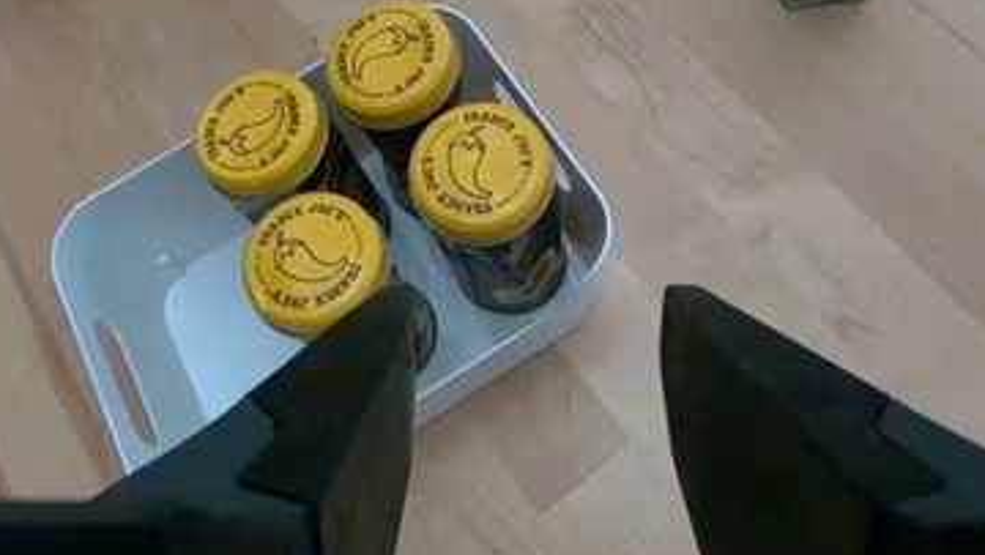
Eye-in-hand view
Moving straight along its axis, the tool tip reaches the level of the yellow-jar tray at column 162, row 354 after 246mm.
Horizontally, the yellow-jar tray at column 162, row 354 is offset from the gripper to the left.
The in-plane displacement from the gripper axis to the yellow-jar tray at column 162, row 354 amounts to 142mm to the left and 161mm down.
